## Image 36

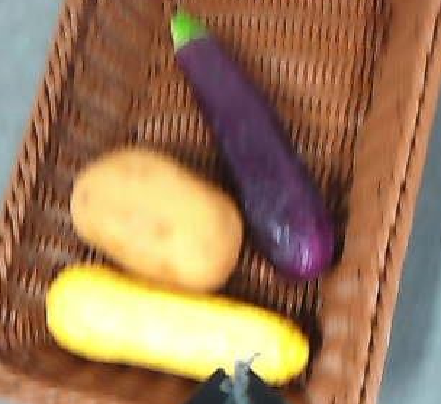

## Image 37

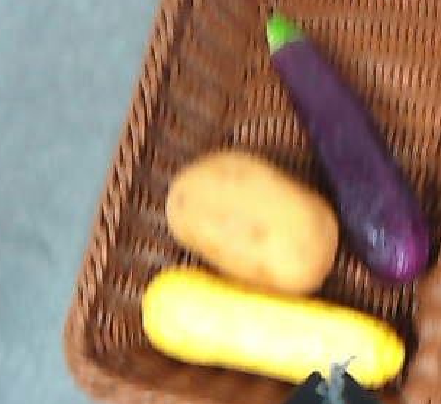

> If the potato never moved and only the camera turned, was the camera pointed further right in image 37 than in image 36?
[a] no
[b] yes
[a]
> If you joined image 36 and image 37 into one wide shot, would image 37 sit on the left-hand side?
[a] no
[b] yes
[b]
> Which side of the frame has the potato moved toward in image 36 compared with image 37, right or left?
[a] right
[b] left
[b]
